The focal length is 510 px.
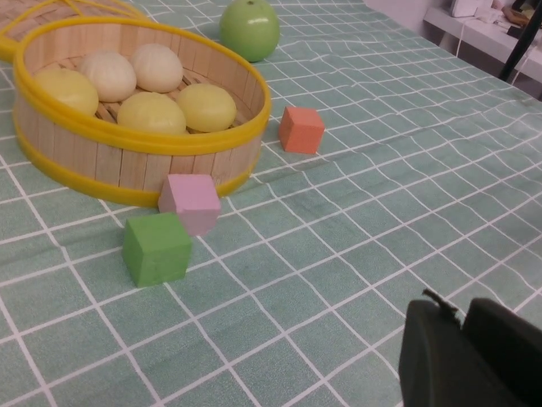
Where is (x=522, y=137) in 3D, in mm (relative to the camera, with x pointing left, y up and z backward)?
(-361, 95, -752)

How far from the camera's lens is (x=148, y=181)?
392mm

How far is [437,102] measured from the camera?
77.5cm

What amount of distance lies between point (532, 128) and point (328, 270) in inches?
21.37

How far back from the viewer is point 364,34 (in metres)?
0.958

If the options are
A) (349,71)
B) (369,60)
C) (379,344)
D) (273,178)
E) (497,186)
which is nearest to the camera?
(379,344)

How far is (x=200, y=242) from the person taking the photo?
0.390 m

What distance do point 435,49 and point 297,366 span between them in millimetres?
844

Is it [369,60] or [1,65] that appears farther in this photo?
[369,60]

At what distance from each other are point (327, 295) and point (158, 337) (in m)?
0.131

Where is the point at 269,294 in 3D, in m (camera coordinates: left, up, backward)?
(0.001, -0.065, -0.367)

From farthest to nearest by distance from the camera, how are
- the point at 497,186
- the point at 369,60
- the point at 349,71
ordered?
1. the point at 369,60
2. the point at 349,71
3. the point at 497,186

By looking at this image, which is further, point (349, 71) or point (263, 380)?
point (349, 71)

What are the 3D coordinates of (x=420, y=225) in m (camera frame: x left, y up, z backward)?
(-0.141, -0.021, -0.489)

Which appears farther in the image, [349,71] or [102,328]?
[349,71]

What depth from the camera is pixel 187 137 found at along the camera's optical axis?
0.379 m

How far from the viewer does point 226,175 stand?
42.6 centimetres

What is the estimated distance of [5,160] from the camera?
0.401 meters

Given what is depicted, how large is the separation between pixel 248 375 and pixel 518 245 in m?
0.329

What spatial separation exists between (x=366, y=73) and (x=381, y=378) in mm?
560

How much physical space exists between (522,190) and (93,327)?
0.509 m

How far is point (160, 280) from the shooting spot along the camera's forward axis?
345mm

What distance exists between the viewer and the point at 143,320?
1.050 ft
